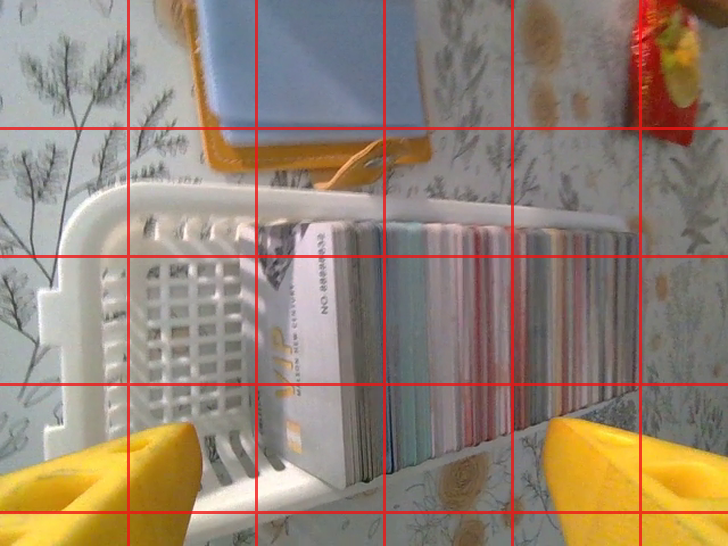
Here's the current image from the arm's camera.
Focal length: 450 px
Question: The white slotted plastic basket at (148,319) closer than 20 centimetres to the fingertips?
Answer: Yes

